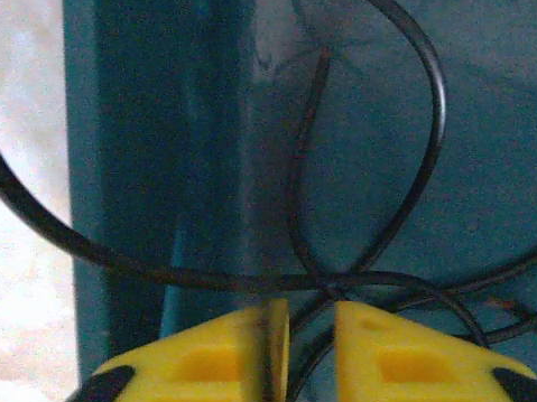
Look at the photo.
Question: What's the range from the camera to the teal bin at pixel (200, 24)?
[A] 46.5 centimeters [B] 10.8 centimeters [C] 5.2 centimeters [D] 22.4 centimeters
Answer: B

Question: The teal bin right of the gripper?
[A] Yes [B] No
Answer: B

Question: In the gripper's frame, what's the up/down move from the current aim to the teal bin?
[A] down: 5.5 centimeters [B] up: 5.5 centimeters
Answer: B

